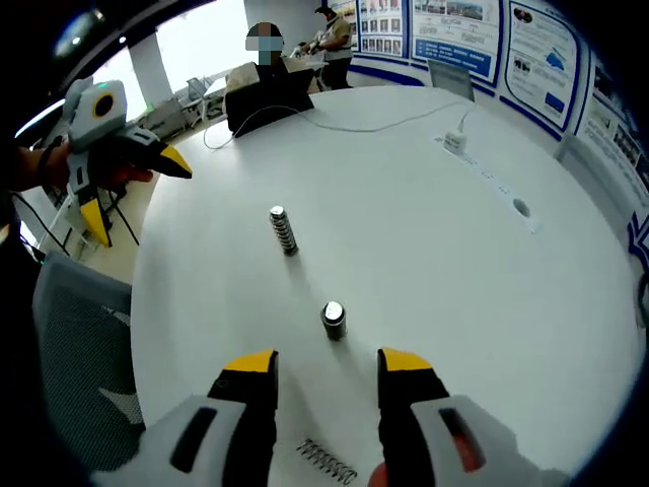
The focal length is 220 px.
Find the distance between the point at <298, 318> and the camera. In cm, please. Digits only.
18.1
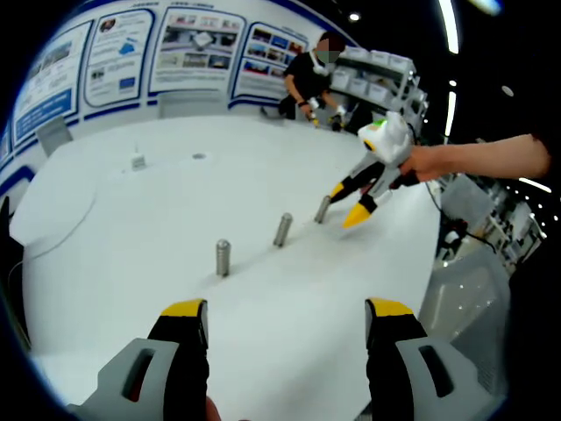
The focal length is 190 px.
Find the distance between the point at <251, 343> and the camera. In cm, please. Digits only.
16.0
